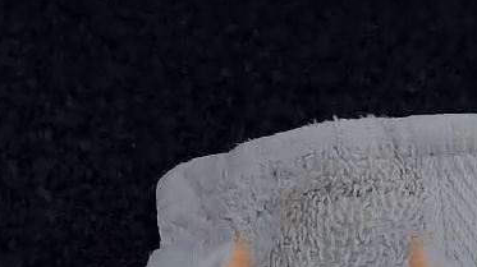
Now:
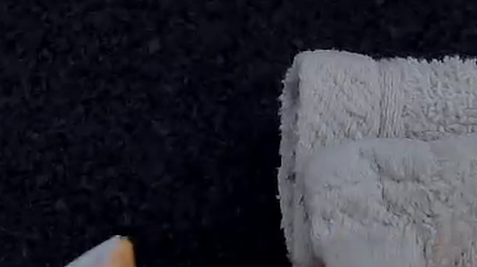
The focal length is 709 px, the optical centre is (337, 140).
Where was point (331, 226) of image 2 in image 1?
moved
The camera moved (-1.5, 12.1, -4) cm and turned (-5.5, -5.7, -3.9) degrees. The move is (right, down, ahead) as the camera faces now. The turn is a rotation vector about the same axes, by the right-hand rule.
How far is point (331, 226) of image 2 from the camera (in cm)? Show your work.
Match in image 1: it moved, so can't triangulate
Estimated depth ≈ 12.4 cm
